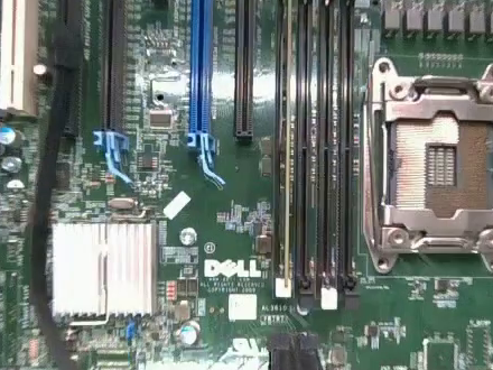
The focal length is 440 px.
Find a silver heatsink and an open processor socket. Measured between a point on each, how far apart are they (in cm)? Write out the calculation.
Silver heatsink: at (101, 268), depth ≈ 19.7 cm
Open processor socket: at (440, 163), depth ≈ 21.3 cm
Offset in the image plane ≈ 16.6 cm
Depth offset = 21.3 − 19.7 = 1.6 cm
Distance = √(offset in the image plane² + depth offset²) = √(16.6² + 1.6²) = 16.7 cm
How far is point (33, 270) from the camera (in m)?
0.20
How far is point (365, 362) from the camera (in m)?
0.21
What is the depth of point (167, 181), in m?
0.21
